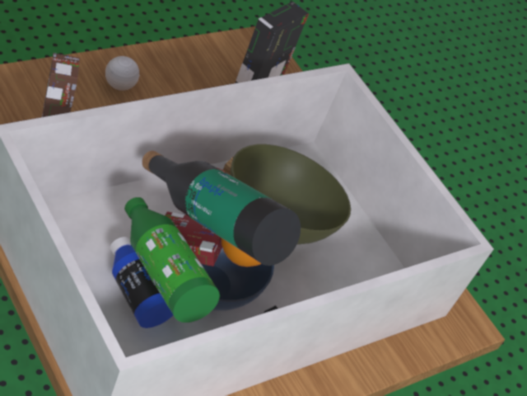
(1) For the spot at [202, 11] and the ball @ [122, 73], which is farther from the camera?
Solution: spot at [202, 11]
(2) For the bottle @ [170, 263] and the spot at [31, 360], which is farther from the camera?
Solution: spot at [31, 360]
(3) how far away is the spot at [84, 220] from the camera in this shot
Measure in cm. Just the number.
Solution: 152
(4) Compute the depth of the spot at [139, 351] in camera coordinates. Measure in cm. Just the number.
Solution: 139
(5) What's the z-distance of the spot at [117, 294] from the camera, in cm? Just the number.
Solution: 144
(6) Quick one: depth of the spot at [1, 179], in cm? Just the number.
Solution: 139
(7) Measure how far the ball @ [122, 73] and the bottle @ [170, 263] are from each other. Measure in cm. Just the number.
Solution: 50
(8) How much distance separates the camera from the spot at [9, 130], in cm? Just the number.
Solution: 136
